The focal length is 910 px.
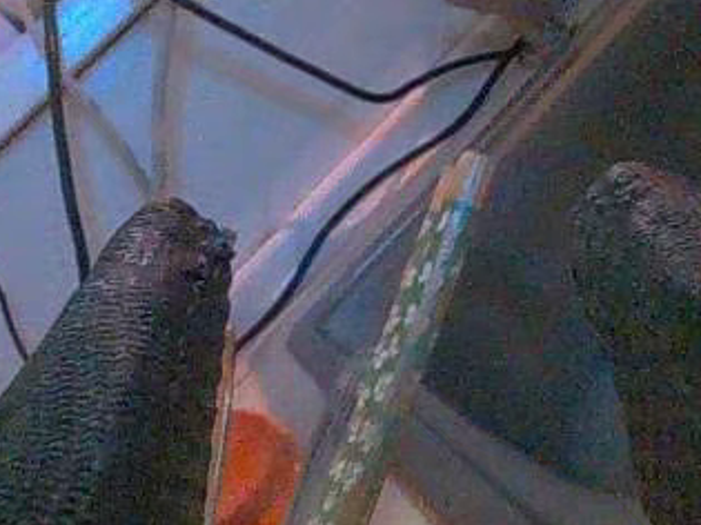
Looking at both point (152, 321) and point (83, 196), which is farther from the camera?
point (83, 196)

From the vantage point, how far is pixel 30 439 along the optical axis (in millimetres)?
66

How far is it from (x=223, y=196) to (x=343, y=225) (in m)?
0.08

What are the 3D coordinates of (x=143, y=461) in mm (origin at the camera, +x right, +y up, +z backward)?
(-16, -15, -69)

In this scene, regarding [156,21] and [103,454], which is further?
[156,21]

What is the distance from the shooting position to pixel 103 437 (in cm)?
6.6

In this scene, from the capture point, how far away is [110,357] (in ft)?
0.24

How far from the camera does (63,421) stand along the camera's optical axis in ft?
0.22

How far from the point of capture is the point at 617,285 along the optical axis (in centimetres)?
9.3

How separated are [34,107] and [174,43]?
9.3cm

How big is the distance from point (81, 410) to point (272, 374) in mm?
433

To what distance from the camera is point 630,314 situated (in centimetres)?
9.0

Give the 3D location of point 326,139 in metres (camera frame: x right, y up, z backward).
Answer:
(-0.016, 0.080, -0.580)

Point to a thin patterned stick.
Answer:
(372, 423)

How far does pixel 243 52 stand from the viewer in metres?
0.56

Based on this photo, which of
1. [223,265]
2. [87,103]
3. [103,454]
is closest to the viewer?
[103,454]

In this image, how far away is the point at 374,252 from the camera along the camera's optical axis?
1.692ft

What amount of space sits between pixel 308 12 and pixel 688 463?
0.52m
